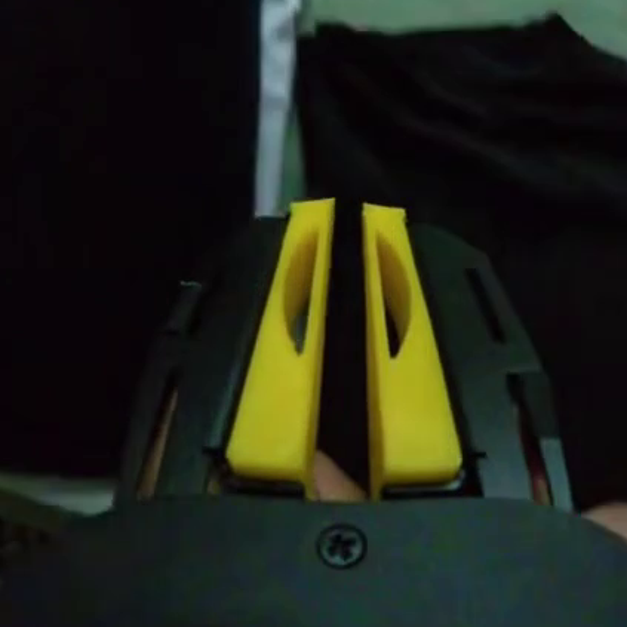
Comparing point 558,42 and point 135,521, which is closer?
point 135,521

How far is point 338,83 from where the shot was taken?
269mm

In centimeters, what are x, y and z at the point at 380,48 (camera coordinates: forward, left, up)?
(26.5, -4.8, 19.8)

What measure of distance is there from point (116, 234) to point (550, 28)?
1.267ft

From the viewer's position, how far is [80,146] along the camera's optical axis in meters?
0.19

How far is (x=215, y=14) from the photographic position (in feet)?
0.64

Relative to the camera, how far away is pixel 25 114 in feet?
0.58

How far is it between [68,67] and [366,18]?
228 mm

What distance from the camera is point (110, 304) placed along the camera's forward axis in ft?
0.71

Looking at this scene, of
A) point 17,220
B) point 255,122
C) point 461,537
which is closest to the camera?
point 461,537

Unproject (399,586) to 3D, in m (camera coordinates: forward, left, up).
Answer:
(0.049, -0.010, -0.037)

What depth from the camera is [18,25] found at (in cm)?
16.5

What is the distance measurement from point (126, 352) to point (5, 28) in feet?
0.66

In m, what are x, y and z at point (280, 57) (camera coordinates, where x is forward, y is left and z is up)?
(0.246, 0.026, 0.173)

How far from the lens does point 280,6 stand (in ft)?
0.77

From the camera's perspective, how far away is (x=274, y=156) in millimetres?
260

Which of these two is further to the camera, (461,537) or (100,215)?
(100,215)

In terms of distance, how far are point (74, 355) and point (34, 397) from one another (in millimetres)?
38

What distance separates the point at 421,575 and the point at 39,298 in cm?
22.4

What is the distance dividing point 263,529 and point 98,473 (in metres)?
0.23

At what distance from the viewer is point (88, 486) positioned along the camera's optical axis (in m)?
0.24

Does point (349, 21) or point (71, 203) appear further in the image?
point (349, 21)

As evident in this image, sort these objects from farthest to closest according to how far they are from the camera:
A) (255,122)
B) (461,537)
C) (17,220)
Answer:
1. (255,122)
2. (17,220)
3. (461,537)
